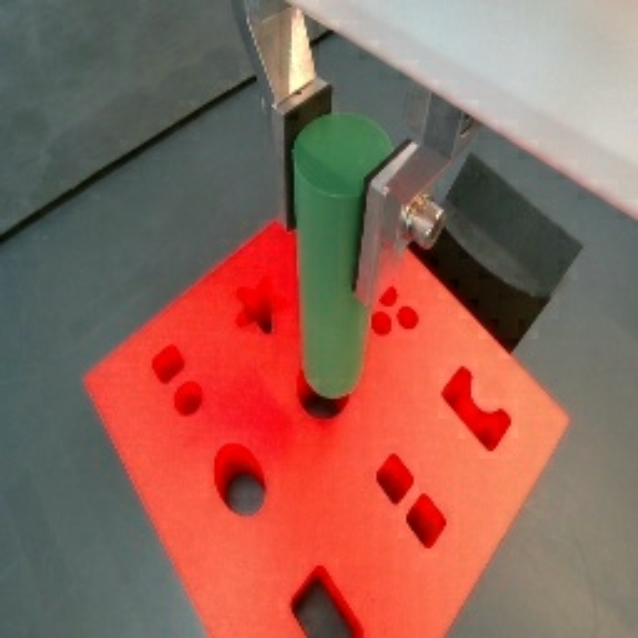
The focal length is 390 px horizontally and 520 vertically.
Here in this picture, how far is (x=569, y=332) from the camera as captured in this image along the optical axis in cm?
34.0

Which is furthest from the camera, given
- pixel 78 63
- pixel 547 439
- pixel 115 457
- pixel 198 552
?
pixel 78 63

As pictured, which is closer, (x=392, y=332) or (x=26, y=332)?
(x=392, y=332)

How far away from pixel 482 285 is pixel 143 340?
0.826 ft

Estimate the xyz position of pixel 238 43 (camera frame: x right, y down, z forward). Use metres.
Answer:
(-0.084, -0.240, 0.445)

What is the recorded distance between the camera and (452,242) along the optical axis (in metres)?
0.307

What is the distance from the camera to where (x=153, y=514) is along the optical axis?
22.1 cm

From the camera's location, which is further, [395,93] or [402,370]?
[395,93]

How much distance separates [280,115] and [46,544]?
26.9cm

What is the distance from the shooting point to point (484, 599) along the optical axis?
0.833 ft

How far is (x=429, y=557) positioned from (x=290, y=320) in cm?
14.1

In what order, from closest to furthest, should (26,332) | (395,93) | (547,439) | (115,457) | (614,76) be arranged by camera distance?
(614,76) < (547,439) < (115,457) < (26,332) < (395,93)

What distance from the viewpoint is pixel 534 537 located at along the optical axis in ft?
0.886

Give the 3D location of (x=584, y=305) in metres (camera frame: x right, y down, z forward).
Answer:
(0.249, -0.011, 0.353)

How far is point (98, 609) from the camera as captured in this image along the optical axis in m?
0.244

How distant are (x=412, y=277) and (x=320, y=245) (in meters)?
0.183

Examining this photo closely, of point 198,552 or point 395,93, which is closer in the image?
point 198,552

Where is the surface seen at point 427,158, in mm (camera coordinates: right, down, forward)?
(32, -34, 108)

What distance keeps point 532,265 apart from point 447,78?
1.102 ft

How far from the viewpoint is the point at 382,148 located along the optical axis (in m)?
0.122

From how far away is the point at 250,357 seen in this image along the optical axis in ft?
0.865

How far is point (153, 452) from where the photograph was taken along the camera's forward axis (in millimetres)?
236

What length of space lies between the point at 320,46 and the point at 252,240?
0.997ft
